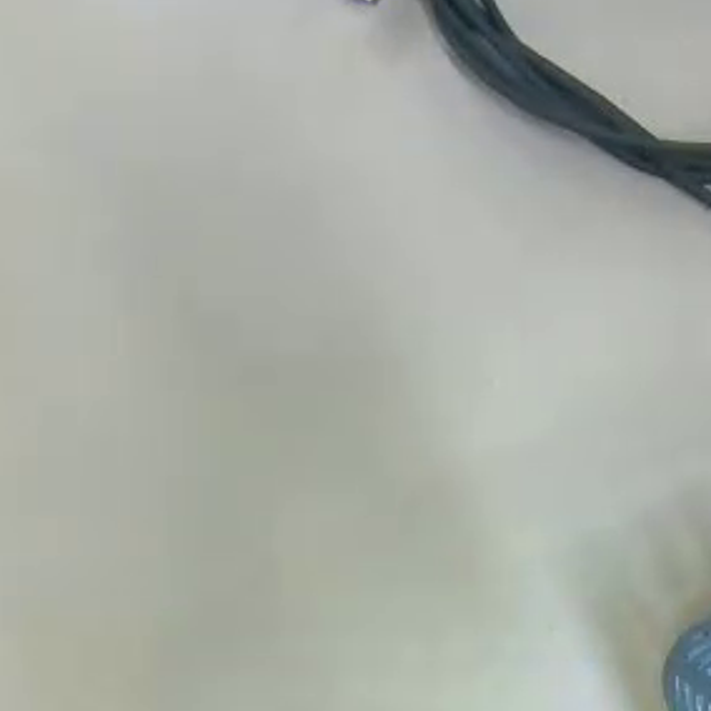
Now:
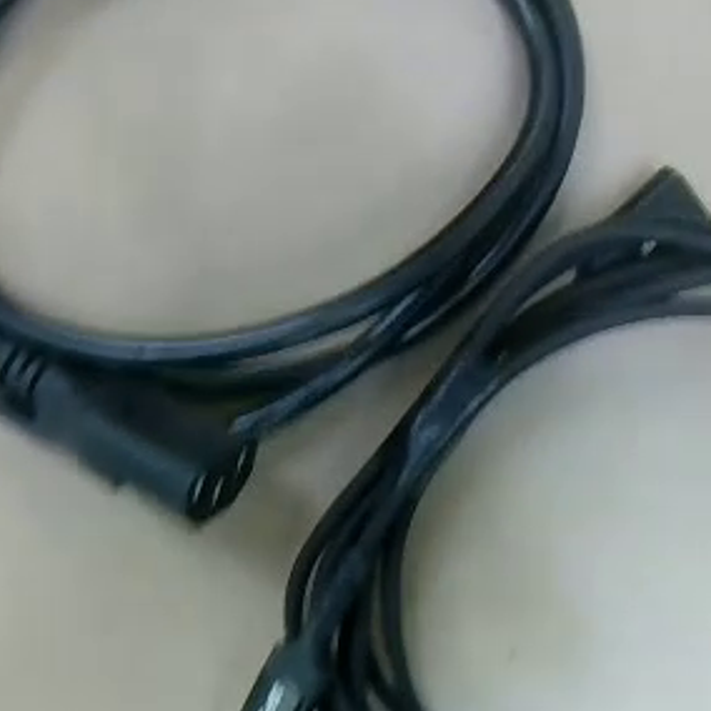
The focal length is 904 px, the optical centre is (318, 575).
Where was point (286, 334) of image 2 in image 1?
out of view
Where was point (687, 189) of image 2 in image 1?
out of view
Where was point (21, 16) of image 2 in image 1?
out of view
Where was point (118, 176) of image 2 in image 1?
out of view
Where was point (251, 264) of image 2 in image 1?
out of view
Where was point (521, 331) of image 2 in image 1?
out of view
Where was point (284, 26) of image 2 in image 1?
out of view
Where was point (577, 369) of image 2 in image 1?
out of view
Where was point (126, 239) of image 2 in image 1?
out of view
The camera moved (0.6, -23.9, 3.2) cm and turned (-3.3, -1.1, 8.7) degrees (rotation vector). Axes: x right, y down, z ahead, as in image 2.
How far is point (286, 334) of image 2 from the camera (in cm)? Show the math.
In image 1: out of view, so can't triangulate
Depth by eye ~ 17.3 cm
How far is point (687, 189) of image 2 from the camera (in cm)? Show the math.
In image 1: out of view, so can't triangulate
Depth by eye ~ 17.7 cm
